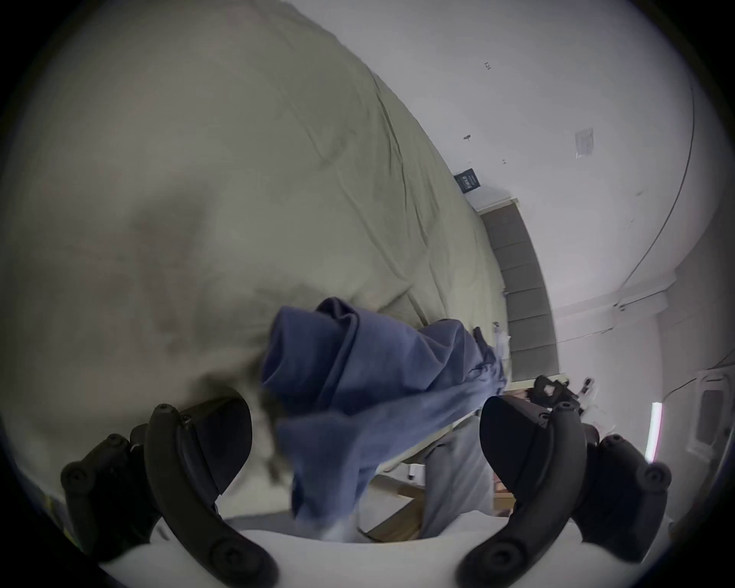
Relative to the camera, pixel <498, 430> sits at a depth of 7 cm.
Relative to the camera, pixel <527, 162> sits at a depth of 93 cm.
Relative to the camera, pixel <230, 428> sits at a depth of 6 cm.
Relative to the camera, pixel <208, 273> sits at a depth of 9 cm.
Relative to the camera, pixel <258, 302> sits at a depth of 11 cm.
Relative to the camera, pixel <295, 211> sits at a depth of 14 cm.
